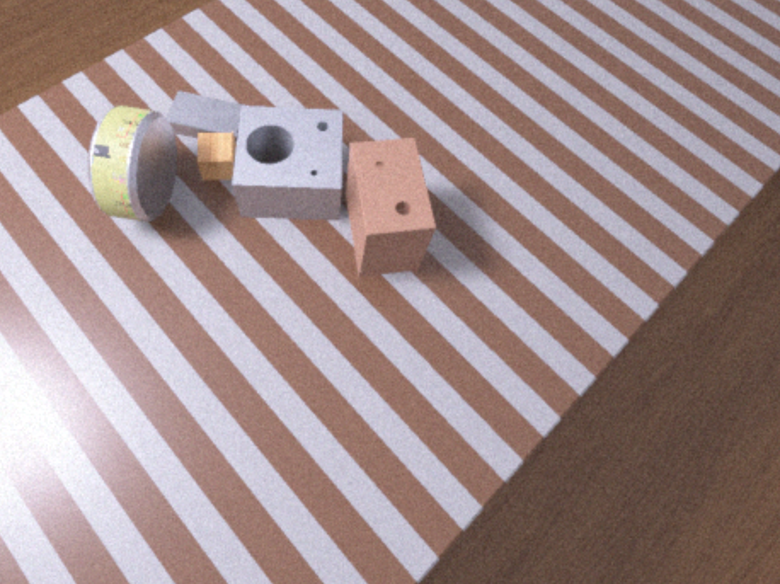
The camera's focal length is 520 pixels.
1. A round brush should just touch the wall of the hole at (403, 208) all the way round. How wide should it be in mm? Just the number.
11
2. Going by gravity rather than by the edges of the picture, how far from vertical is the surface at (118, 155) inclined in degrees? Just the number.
65
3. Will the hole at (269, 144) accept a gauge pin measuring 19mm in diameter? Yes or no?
Yes.
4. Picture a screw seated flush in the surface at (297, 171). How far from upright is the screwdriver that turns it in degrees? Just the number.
0
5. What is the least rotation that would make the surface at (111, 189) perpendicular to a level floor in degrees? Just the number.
30
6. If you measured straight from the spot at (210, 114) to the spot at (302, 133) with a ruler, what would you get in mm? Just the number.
100
